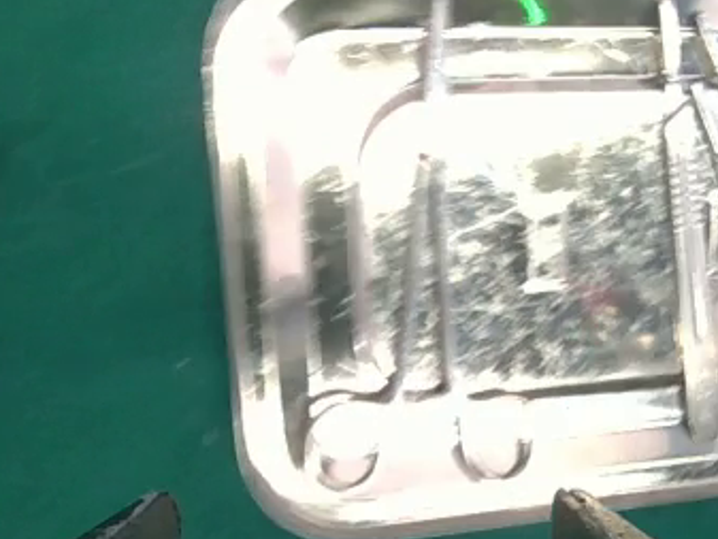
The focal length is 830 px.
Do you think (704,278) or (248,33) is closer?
(248,33)

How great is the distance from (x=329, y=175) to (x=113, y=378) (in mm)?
82

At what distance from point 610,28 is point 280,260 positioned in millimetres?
116

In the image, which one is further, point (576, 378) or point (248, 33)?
point (576, 378)

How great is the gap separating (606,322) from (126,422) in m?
0.145

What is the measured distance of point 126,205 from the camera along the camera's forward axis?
0.229 m

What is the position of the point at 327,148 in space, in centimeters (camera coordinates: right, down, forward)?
(-0.9, -3.3, 23.5)

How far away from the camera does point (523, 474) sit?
0.252 metres

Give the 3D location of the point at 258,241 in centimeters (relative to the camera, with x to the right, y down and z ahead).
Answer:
(-2.7, -0.7, 23.4)

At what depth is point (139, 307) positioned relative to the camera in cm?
23.2

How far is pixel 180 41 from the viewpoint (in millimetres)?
227

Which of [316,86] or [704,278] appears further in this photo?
[704,278]

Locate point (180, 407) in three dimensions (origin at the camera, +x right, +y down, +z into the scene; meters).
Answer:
(-0.051, 0.040, 0.236)

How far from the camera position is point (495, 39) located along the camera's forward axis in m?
0.239

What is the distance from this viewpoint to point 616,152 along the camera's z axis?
247 millimetres

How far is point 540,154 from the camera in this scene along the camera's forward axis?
0.244m

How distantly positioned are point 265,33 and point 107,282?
0.079 m

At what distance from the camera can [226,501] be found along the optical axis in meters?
0.241

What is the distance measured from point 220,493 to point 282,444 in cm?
2.4

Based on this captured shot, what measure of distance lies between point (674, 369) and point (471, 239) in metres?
0.080

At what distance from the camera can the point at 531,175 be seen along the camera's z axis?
24.4 centimetres
